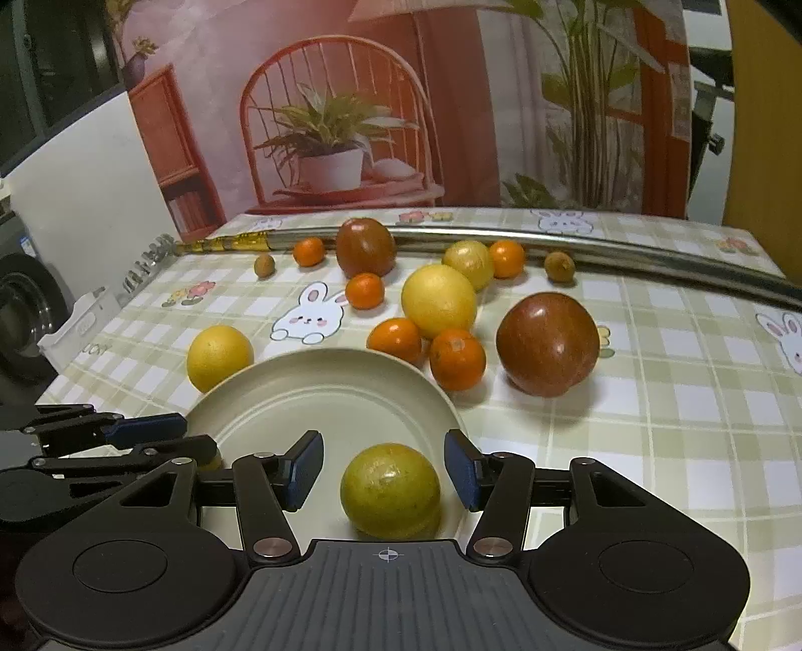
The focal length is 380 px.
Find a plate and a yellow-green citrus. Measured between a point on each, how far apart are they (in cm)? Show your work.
Plate: at (321, 396), depth: about 25.0 cm
Yellow-green citrus: at (391, 491), depth: about 15.0 cm
Difference across the image: about 5.4 cm
Depth difference = 25.0 - 15.0 = 10.0 cm
Total distance = sqrt(difference across the image^2 + depth difference^2) = sqrt(5.4^2 + 10.0^2) = 11.4 cm
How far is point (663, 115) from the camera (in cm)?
41.1
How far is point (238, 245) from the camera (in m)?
0.495
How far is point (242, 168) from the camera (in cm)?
72.3
